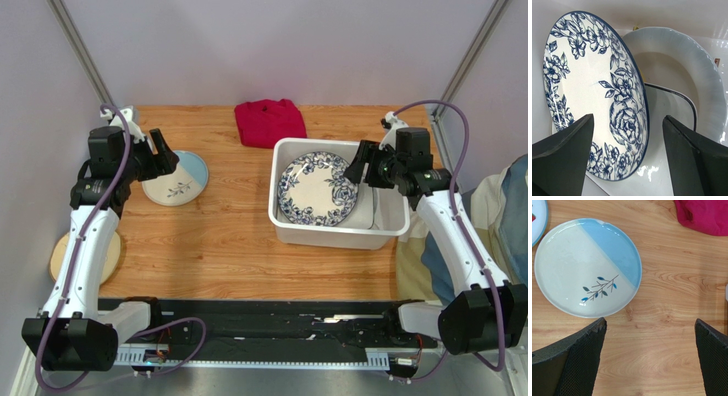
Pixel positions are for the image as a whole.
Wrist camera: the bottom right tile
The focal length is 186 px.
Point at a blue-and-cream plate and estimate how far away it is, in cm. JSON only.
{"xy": [587, 267], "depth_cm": 38.2}
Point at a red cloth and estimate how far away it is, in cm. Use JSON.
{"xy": [714, 211], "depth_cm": 46.6}
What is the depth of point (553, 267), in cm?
36.1
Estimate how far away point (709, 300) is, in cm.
47.1
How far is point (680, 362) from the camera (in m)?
0.425
